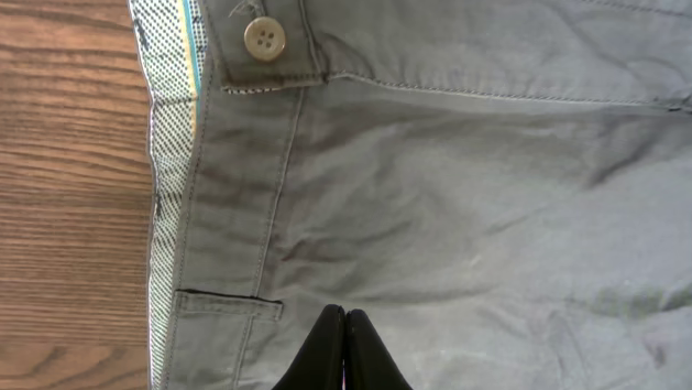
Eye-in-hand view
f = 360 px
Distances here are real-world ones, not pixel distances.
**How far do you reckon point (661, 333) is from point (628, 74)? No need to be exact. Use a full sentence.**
A straight line from point (661, 333) to point (628, 74) would be 16 centimetres long.

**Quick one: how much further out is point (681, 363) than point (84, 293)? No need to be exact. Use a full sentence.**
The extra depth of point (681, 363) over point (84, 293) is 3 centimetres.

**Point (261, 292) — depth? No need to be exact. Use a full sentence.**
The image puts point (261, 292) at a depth of 18 centimetres.

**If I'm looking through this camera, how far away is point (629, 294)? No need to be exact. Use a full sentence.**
The camera sees point (629, 294) at a depth of 20 centimetres.

